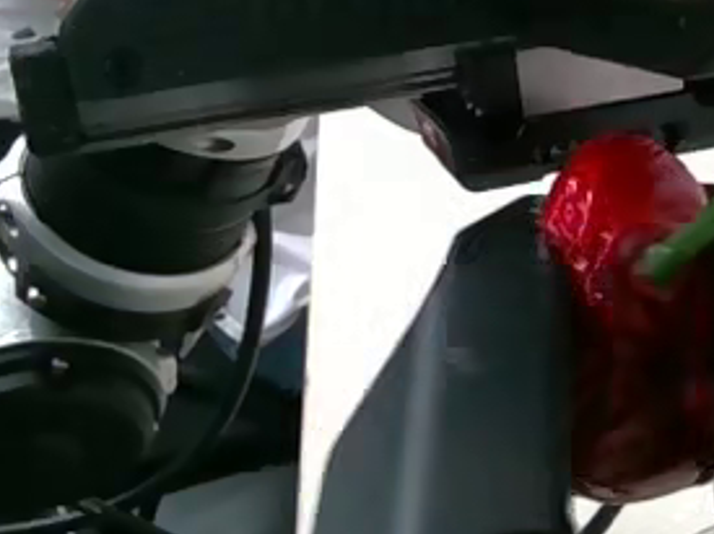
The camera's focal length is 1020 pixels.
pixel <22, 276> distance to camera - 0.272 m
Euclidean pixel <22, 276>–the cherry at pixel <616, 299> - 0.223 m
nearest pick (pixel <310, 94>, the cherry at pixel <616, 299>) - the cherry at pixel <616, 299>
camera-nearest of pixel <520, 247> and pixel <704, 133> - pixel <520, 247>
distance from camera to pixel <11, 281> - 0.282 m
